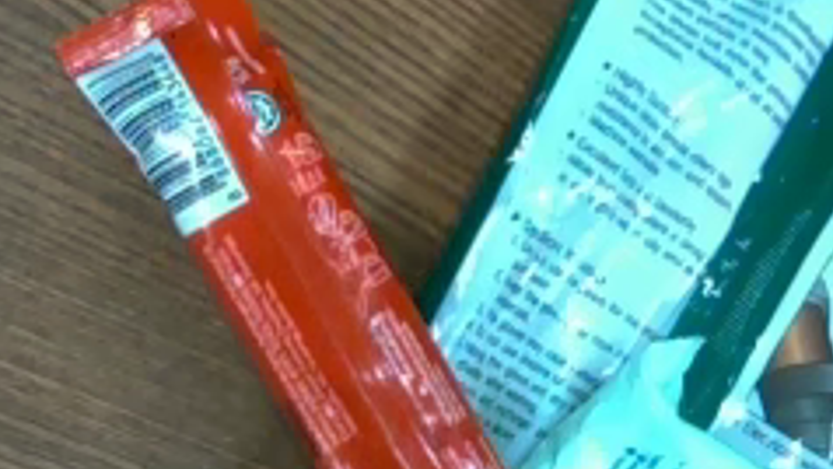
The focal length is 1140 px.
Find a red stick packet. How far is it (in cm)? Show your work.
Location: (337, 355)
Edges: (307, 434), (439, 356)
Apparent size = √((439 - 307)² + (434 - 356)²) = 153 px
True size ≈ 2.6 cm
Depth = focal length · true size / apparent size = 1140 · 2.6 / 153 = 19.4 cm
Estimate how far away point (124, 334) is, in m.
0.199
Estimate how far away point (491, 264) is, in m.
0.210
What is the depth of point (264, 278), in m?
0.190
